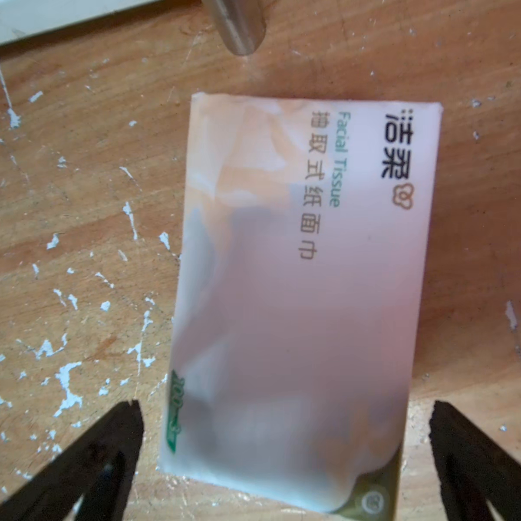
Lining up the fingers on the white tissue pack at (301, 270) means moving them 0.3 cm to the right and 4.0 cm up.
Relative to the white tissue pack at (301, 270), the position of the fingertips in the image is lower.
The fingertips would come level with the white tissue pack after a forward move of 2.2 cm.
